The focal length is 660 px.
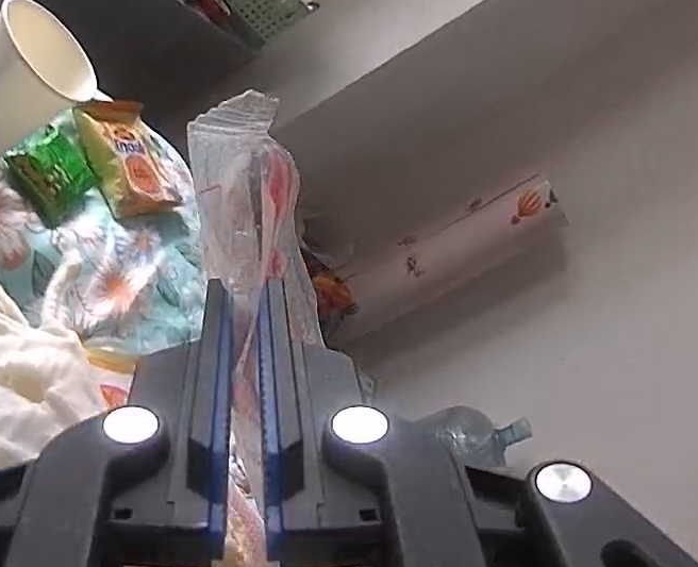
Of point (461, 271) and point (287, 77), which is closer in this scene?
point (287, 77)

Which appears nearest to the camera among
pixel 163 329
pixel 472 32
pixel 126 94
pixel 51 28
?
pixel 51 28

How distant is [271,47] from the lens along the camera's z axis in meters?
1.43

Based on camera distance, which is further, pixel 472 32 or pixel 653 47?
pixel 653 47

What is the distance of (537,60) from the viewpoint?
1602 mm

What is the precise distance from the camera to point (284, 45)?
56.00 inches

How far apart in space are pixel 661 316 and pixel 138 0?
4.886ft

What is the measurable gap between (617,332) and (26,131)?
1652 millimetres

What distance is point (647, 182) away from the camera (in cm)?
167.1

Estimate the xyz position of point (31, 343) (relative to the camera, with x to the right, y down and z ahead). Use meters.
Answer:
(-0.110, 0.025, 0.213)

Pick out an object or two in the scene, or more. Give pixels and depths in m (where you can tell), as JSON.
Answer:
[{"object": "white glove", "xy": [21, 368], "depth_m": 0.206}, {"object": "clear plastic bag", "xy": [245, 166]}]

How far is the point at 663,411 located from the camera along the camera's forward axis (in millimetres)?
1616

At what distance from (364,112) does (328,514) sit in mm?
1476

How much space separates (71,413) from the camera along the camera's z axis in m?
0.20

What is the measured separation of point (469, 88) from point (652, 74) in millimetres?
587

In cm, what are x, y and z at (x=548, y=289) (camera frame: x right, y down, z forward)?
(54.9, 3.4, 175.5)

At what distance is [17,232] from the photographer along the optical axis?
0.34m

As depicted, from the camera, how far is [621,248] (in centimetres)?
168.8
